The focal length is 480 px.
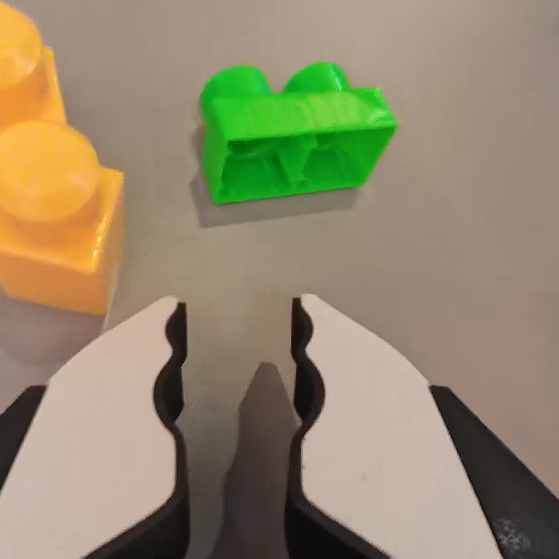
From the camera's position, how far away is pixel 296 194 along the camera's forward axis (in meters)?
0.195

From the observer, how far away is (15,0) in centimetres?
19.4

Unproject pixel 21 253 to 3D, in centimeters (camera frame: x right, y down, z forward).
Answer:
(-6.7, -0.6, 11.9)

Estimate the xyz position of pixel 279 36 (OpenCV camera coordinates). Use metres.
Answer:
(-0.002, -0.104, 0.226)

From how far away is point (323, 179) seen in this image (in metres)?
0.198

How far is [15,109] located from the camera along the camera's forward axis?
0.125 meters

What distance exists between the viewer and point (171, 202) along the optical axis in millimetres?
179

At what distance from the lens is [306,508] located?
0.220 feet

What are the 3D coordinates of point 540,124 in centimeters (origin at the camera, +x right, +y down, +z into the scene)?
(12.2, -7.1, 25.0)

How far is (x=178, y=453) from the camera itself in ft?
0.245

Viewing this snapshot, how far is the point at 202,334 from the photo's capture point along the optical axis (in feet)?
0.533

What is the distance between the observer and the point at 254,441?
15.3 centimetres
